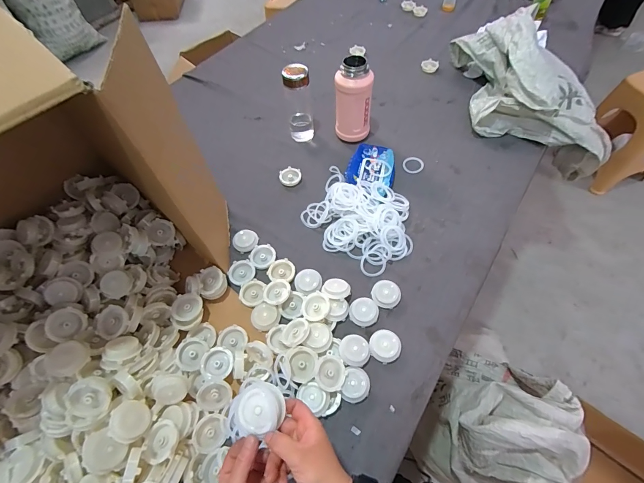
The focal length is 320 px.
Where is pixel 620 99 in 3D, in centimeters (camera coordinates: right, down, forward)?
(144.2, -68.4, 152.2)

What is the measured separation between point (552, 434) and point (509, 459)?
0.115 m

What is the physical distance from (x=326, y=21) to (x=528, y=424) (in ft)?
5.098

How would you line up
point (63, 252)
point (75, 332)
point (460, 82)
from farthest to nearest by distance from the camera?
point (460, 82) > point (63, 252) > point (75, 332)

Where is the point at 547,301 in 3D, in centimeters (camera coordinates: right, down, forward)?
(98.6, 26.2, 138.0)

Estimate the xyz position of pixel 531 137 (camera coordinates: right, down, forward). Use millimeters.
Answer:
(599, -297, 901)

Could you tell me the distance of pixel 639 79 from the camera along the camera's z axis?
1479mm

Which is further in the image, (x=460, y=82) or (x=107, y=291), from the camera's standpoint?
(x=460, y=82)

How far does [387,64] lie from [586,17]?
89.3cm

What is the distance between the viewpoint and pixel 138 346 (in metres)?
0.562

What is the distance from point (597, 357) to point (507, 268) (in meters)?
0.470

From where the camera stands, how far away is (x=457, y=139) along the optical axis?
92.5cm

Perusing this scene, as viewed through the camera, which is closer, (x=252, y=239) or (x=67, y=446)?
(x=67, y=446)

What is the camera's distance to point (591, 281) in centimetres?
140.9

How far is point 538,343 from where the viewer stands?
4.325 feet

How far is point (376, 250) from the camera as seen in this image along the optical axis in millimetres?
717

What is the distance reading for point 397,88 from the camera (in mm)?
1081

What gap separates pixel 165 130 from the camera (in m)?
0.551

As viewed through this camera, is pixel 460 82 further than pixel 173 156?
Yes

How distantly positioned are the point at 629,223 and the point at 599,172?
1.006ft

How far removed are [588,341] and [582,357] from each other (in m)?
0.076

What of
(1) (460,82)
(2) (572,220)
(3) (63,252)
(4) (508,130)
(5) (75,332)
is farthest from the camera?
(2) (572,220)

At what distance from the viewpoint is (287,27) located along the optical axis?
4.409 feet
